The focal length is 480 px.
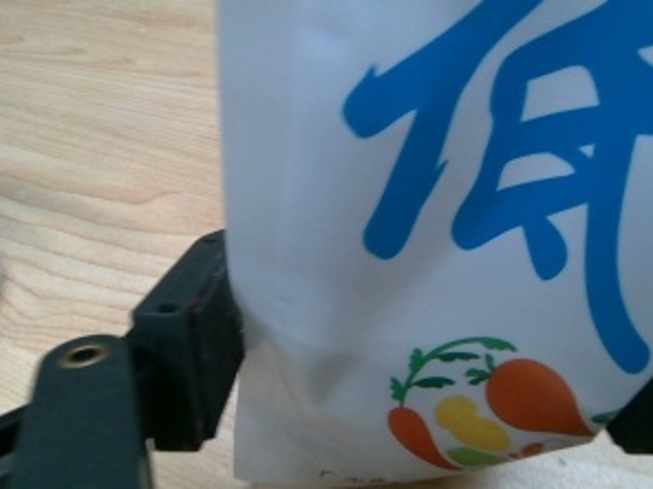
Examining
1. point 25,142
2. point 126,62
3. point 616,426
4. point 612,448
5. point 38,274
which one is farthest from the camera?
point 126,62

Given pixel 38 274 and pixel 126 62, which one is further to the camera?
pixel 126 62

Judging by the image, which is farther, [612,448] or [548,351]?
[612,448]

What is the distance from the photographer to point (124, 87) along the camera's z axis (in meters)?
0.28

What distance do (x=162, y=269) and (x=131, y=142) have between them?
0.299 ft

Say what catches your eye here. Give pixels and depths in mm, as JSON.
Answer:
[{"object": "pouch", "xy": [508, 201], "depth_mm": 54}]

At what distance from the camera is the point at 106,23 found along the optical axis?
344 millimetres

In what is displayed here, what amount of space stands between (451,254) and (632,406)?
42 mm

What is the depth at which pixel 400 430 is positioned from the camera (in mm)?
81

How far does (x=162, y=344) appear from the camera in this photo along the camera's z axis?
72mm

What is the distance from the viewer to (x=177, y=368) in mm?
73

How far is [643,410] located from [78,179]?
0.23 meters

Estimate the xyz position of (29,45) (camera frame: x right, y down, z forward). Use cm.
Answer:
(-19.2, -13.0, 32.2)

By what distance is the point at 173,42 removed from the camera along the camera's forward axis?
0.32 meters

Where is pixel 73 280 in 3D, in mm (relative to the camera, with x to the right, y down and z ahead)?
(-94, 14, 184)

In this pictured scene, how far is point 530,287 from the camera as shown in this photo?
2.30 inches

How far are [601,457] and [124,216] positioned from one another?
7.62 inches

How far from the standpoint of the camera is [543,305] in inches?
2.33
